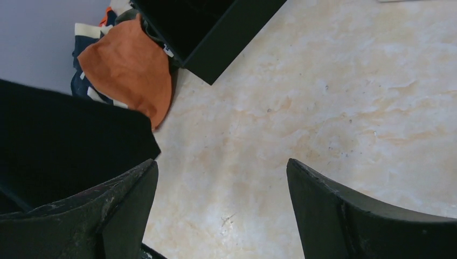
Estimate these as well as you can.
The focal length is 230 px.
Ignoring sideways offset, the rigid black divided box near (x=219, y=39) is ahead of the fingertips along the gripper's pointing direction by 10.4 inches.
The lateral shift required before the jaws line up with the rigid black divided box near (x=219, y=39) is 0.4 inches to the left.
